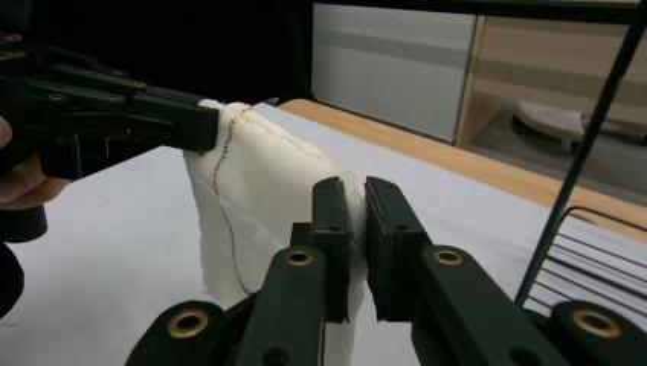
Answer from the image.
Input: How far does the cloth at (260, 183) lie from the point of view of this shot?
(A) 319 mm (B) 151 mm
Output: B
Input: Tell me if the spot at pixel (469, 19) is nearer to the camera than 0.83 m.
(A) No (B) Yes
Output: A
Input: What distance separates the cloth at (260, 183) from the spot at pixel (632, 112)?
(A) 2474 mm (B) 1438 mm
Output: B
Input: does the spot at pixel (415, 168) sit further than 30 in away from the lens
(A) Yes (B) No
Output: B
